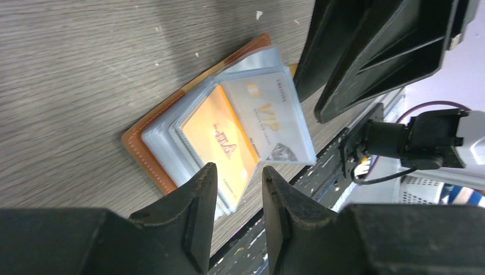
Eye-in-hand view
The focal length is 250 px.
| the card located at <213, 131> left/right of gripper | left |
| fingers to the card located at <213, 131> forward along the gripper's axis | 37 mm |
